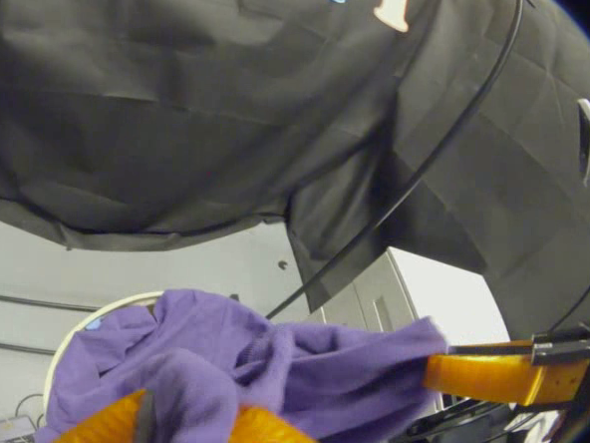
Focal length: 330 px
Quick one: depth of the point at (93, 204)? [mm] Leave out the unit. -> 877
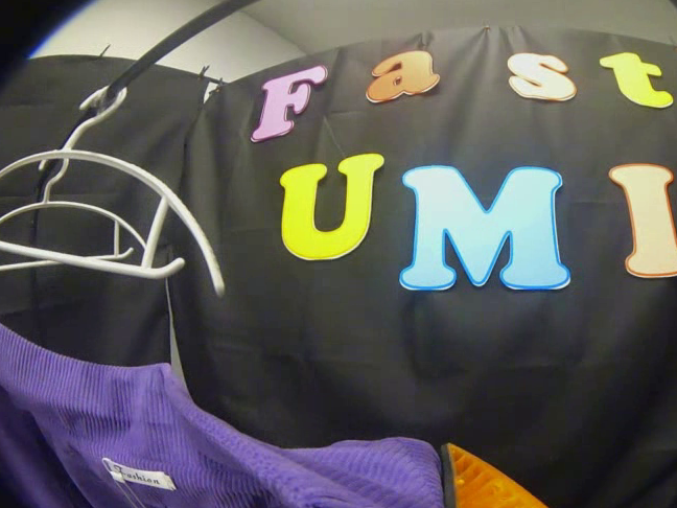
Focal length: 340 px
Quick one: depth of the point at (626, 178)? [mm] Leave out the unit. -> 526
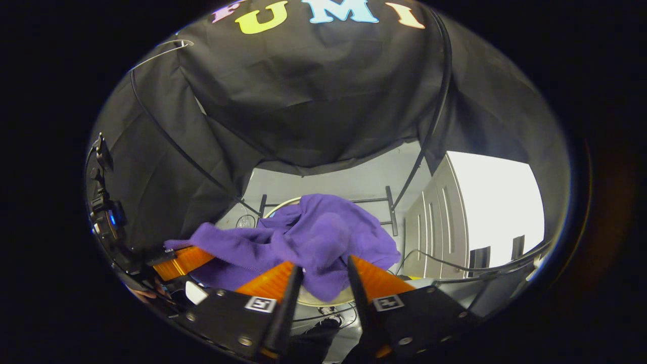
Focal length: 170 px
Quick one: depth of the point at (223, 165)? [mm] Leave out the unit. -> 1009
